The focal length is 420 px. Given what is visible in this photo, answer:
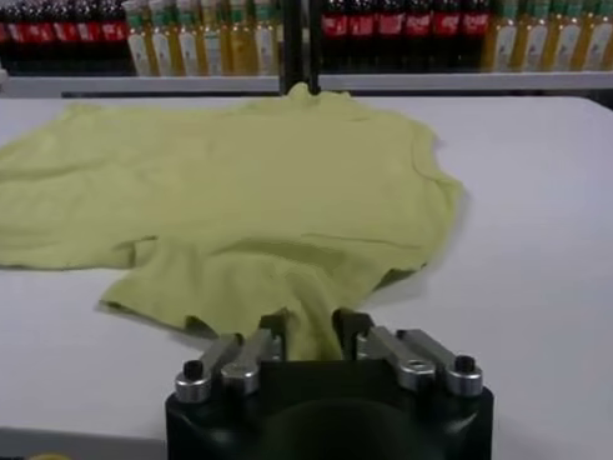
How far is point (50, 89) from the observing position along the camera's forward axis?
3.996ft

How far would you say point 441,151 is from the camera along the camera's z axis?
474mm

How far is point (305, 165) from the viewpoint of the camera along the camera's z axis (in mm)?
444

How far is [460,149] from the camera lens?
0.480 meters

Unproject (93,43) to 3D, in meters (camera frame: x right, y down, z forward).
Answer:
(-0.600, -0.523, 1.159)

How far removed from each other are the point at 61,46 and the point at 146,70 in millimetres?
250

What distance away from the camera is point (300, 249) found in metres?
0.286

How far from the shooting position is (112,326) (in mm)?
250

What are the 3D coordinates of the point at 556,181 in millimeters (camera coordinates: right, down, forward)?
(245, -47, 404)

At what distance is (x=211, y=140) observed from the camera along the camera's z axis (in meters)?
0.506

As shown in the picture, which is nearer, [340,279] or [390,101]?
[340,279]

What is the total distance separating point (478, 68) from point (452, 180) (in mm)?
861

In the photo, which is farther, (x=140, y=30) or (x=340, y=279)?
(x=140, y=30)

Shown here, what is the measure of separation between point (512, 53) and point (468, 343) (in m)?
1.067

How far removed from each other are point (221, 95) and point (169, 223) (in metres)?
0.988

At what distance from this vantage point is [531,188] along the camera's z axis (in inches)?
15.58

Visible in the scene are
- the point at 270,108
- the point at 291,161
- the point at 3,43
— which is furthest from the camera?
the point at 3,43

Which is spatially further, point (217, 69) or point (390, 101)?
point (217, 69)

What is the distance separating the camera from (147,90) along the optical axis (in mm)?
1191

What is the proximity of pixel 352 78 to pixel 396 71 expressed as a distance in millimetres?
117

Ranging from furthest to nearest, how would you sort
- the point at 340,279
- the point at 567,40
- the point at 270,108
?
the point at 567,40
the point at 270,108
the point at 340,279

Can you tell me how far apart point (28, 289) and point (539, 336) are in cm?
33.1

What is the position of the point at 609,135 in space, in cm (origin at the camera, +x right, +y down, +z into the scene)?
(36.6, -11.3, 49.7)
